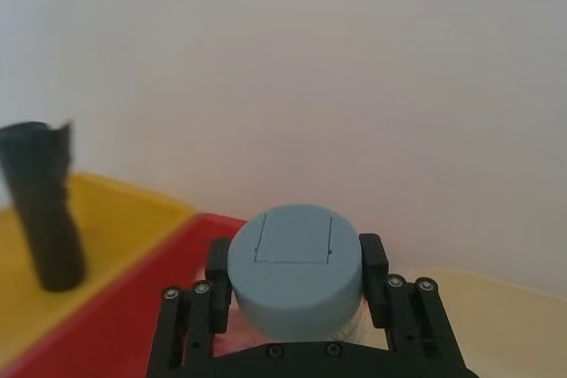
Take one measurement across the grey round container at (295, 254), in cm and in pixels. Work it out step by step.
True size ≈ 4.6 cm
Edge pixels: (228, 272), (361, 272)
Size in pixels = 361 − 228 = 133 px
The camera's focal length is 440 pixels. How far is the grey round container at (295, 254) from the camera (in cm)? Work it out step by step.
Distance = focal length × true size ÷ size in pixels = 440 × 4.6 ÷ 133 = 15.2 cm
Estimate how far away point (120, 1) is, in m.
0.48
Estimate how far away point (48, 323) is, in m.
0.29
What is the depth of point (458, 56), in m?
0.34
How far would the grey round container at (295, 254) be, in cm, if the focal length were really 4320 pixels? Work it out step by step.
Distance = focal length × true size ÷ size in pixels = 4320 × 4.6 ÷ 133 = 149.4 cm
